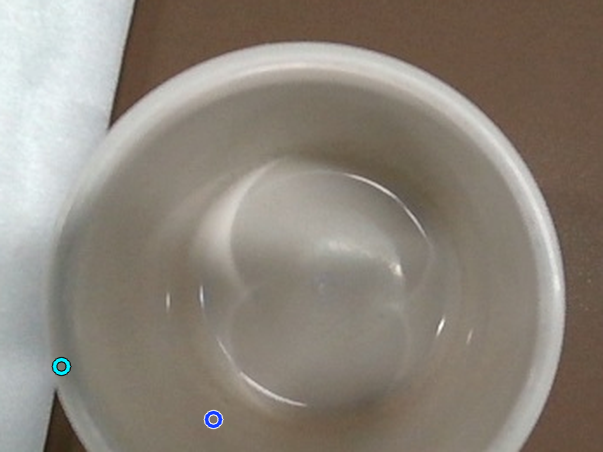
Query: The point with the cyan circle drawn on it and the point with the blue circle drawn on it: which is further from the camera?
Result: point with the blue circle drawn on it
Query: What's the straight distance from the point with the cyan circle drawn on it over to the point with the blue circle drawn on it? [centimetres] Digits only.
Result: 5.5
